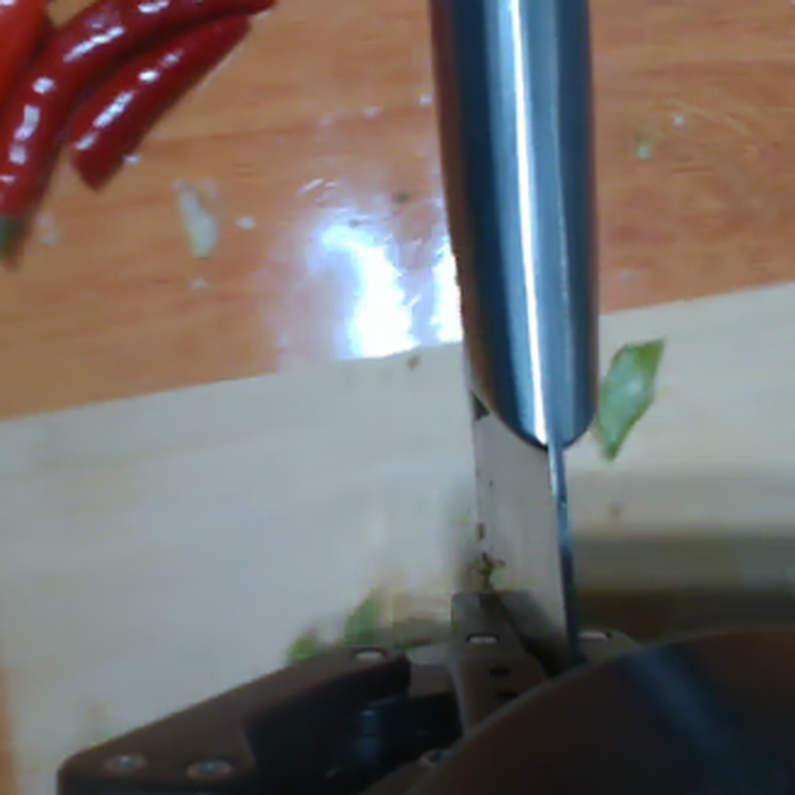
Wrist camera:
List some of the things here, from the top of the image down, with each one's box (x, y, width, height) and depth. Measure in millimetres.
1. red chili pepper: [68, 15, 182, 174]; 330 mm
2. green vegetable piece: [594, 339, 70, 122]; 301 mm
3. green vegetable piece: [342, 591, 39, 54]; 309 mm

